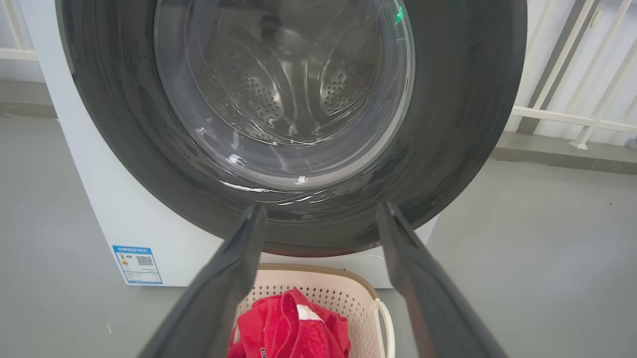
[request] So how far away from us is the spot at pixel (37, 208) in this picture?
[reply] Depth: 68.6 centimeters.
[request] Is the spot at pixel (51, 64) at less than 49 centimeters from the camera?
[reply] yes
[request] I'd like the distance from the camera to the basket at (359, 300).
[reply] It's 51.2 centimeters away.
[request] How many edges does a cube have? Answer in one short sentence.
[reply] A cube has 12 edges.
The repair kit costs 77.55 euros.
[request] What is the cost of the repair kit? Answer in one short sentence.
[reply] The repair kit costs 77.55 euros.
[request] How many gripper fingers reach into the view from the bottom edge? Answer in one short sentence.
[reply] Two gripper fingers reach into the view.
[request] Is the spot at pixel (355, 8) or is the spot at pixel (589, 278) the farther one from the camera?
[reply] The spot at pixel (589, 278), I'd say.
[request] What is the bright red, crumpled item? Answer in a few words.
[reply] A piece of red fabric
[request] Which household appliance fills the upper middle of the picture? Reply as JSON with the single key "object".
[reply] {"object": "washing machine"}
